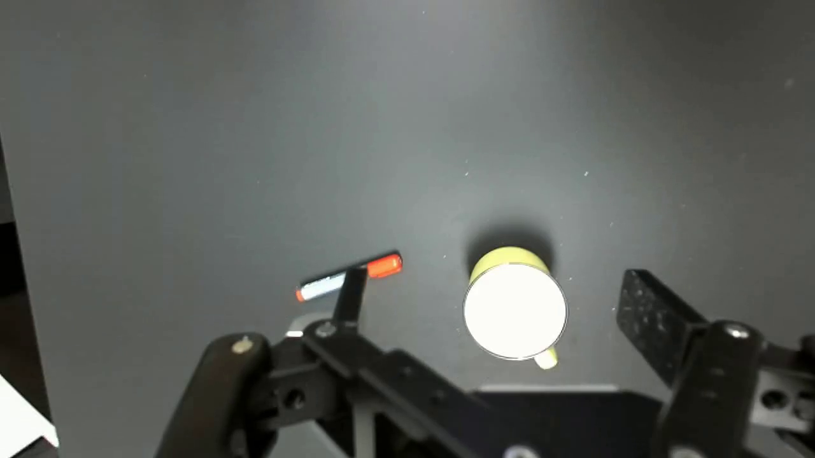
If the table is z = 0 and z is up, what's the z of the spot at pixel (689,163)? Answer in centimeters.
0.0 cm.
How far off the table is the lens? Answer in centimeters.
50.2 cm.
